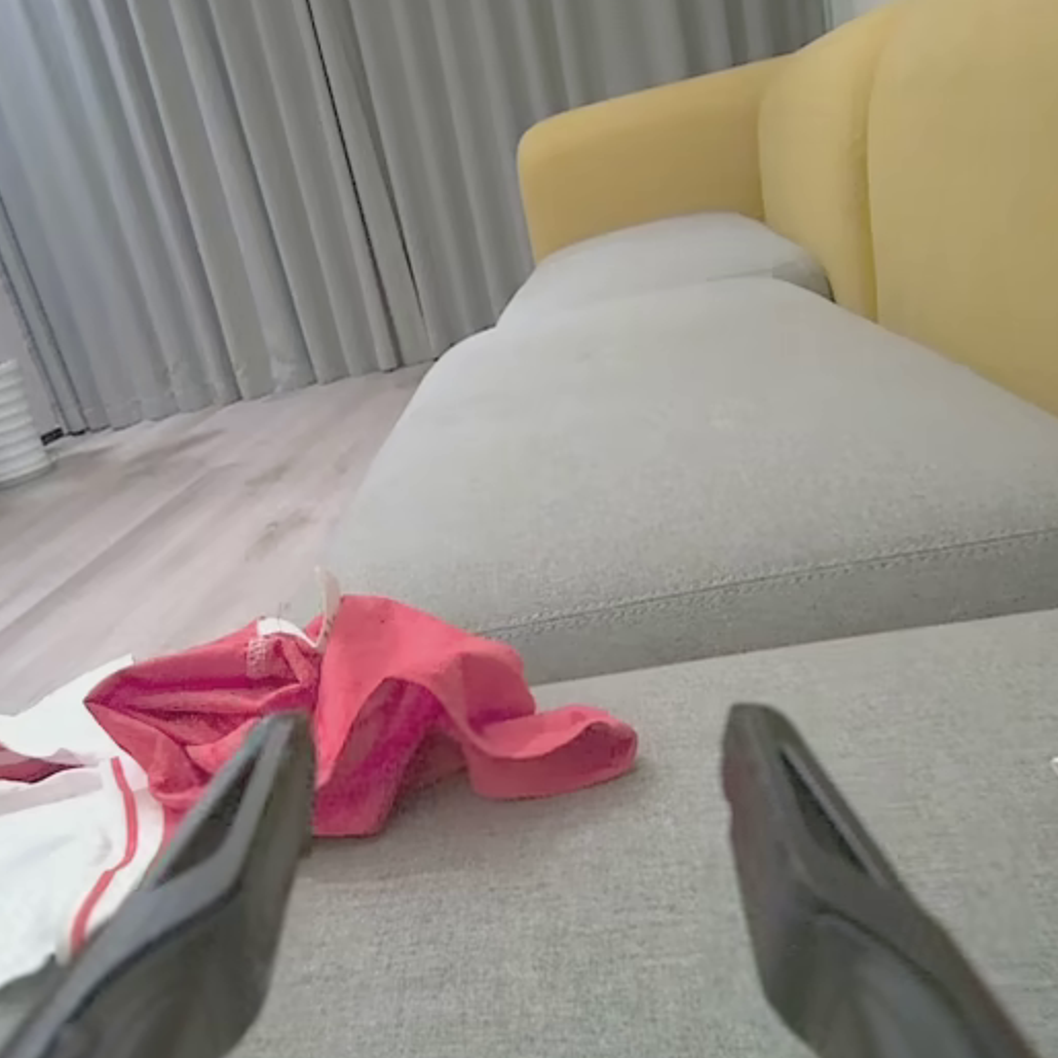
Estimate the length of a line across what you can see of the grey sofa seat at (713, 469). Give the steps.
Real size ≈ 49.9 cm
Endpoints: (342, 524), (1056, 419)
Size in the image = √((1056 - 342)² + (524 - 419)²) = 722 px
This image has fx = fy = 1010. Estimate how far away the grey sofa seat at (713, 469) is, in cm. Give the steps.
Distance = focal length × real size / size in the image = 1010 × 49.9 / 722 = 69.8 cm
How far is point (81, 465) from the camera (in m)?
3.288
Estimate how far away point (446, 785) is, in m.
0.347
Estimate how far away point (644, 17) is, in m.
3.116
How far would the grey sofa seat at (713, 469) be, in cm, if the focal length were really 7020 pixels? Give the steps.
Distance = focal length × real size / size in the image = 7020 × 49.9 / 722 = 485.2 cm
